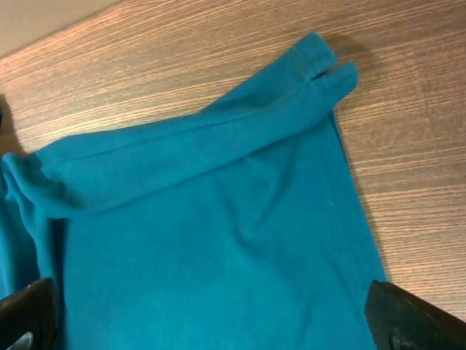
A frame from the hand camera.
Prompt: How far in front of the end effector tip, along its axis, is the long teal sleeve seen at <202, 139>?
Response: 22.0 centimetres

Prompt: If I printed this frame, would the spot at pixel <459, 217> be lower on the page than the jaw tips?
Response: no

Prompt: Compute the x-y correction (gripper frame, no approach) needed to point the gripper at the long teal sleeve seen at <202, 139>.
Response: 1.8 centimetres left, 2.2 centimetres down

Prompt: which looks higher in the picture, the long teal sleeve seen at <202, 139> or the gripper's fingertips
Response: the long teal sleeve seen at <202, 139>

